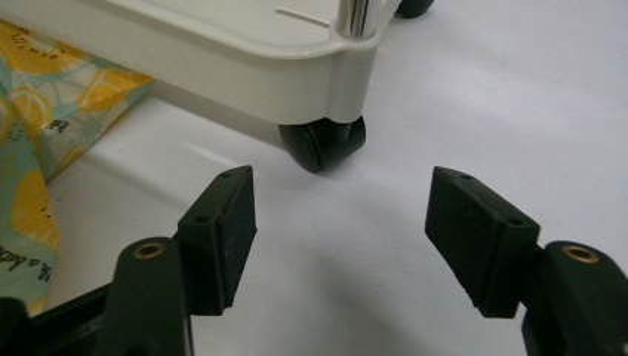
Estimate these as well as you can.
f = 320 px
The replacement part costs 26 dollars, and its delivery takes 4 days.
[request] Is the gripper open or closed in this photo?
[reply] The gripper is open, with a clear gap between its two black fingers.
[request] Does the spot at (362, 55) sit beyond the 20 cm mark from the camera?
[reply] No.
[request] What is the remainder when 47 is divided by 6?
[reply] The remainder when 47 is divided by 6 is 5.
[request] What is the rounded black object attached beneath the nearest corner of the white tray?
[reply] A caster wheel
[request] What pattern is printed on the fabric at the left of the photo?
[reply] The fabric bears a pattern of yellow citrus fruit with dark lettering on a pale green background.
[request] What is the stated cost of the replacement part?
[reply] 26 dollars
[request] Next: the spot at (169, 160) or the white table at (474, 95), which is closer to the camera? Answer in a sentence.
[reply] Of the spot at (169, 160) and the white table at (474, 95), the camera is closer to the spot at (169, 160).
